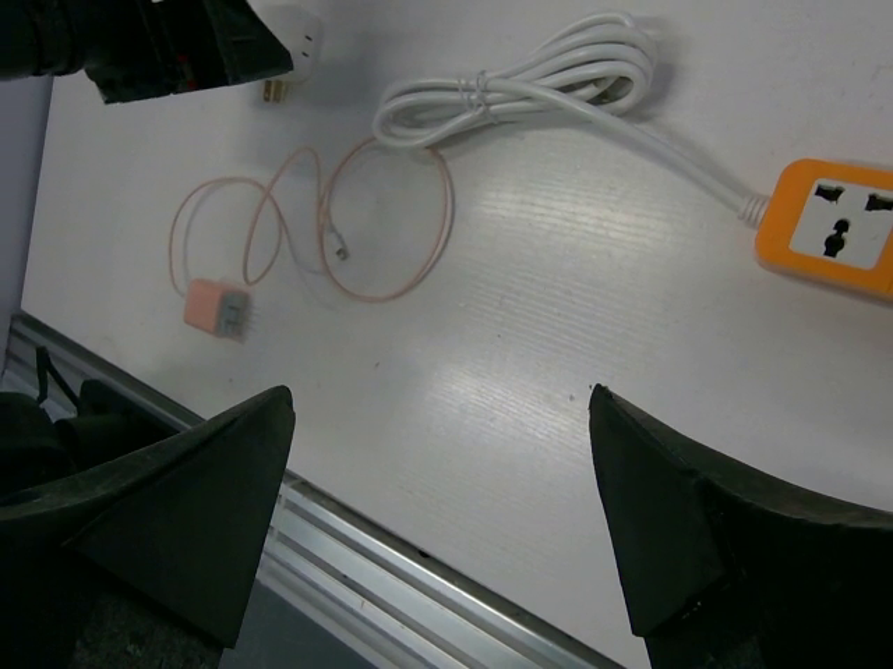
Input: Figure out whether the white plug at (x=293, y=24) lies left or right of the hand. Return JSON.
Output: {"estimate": "left"}
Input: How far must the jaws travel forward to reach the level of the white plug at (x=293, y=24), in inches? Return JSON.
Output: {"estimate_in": 14.7}
